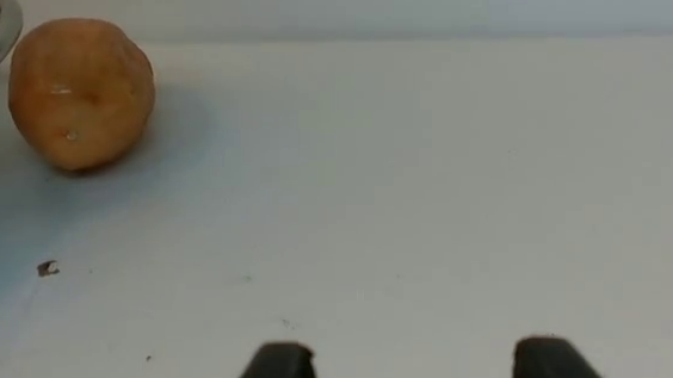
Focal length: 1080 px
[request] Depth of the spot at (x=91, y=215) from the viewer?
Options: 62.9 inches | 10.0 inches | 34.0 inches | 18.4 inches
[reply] 18.4 inches
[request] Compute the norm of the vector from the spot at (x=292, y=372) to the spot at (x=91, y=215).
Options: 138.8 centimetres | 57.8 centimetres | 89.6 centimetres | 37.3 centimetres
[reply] 37.3 centimetres
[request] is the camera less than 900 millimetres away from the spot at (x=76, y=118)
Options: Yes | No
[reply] Yes
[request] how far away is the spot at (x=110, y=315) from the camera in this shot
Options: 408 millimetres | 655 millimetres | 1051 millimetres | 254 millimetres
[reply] 408 millimetres
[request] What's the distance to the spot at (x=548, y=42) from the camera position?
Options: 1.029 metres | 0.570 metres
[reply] 0.570 metres
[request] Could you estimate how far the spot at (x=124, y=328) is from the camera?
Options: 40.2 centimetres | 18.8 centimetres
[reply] 40.2 centimetres
